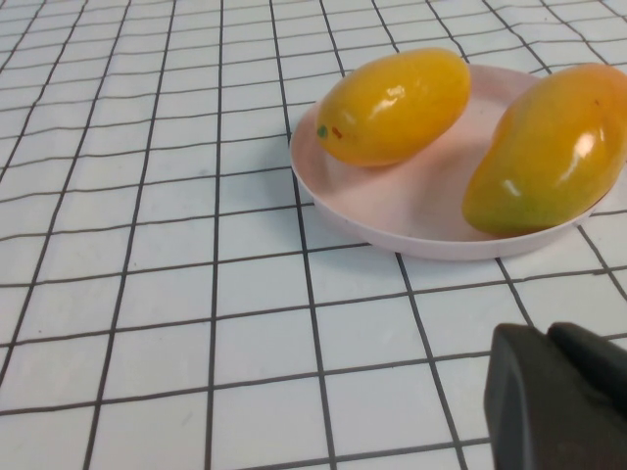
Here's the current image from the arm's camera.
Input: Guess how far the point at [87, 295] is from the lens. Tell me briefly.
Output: The camera is separated from the point at [87, 295] by 31 centimetres.
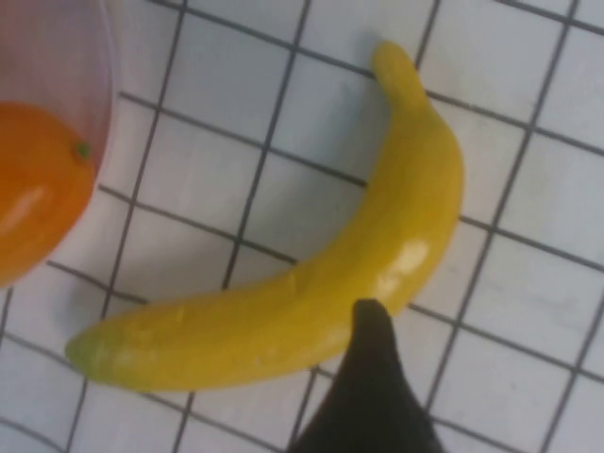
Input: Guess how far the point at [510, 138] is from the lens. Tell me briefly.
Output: The camera is separated from the point at [510, 138] by 24 centimetres.
